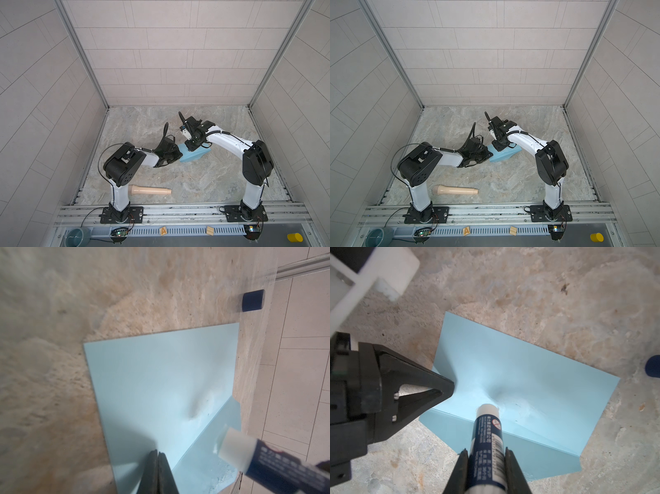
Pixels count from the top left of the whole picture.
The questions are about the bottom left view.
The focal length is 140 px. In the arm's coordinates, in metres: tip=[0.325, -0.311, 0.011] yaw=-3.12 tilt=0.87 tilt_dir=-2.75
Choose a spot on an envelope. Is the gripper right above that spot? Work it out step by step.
Envelope: at (156, 375)
Where the gripper would land: (150, 456)
Error right in the picture ≈ 0.005 m
Error up in the picture ≈ 0.052 m
Picture right, in the arm's axes = (cos(yaw), sin(yaw)) = (cos(-3.12), sin(-3.12)) = (-1.000, -0.022)
Picture up, in the arm's axes = (-sin(yaw), cos(yaw)) = (0.022, -1.000)
Move = error right × picture right + error up × picture up = 0.005 × (-1.000, -0.022) + 0.052 × (0.022, -1.000) = (-0.004, -0.052) m
Target = tip + move = (0.325, -0.311) + (-0.004, -0.052) = (0.321, -0.363) m
Length of the move = √((-0.004)² + (-0.052)²) = 0.052 m
Lined up (within 0.02 m)? 0.052 ≥ 0.02, so no
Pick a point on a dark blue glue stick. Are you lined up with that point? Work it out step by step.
Dark blue glue stick: at (268, 458)
Where the gripper would land: (150, 456)
Error right in the picture ≈ 0.041 m
Error up in the picture ≈ 0.006 m
Picture right, in the arm's axes = (cos(yaw), sin(yaw)) = (cos(-3.12), sin(-3.12)) = (-1.000, -0.022)
Picture up, in the arm's axes = (-sin(yaw), cos(yaw)) = (0.022, -1.000)
Move = error right × picture right + error up × picture up = 0.041 × (-1.000, -0.022) + 0.006 × (0.022, -1.000) = (-0.041, -0.007) m
Target = tip + move = (0.325, -0.311) + (-0.041, -0.007) = (0.284, -0.318) m
Length of the move = √((-0.041)² + (-0.007)²) = 0.042 m
Lined up (within 0.02 m)? 0.042 ≥ 0.02, so no
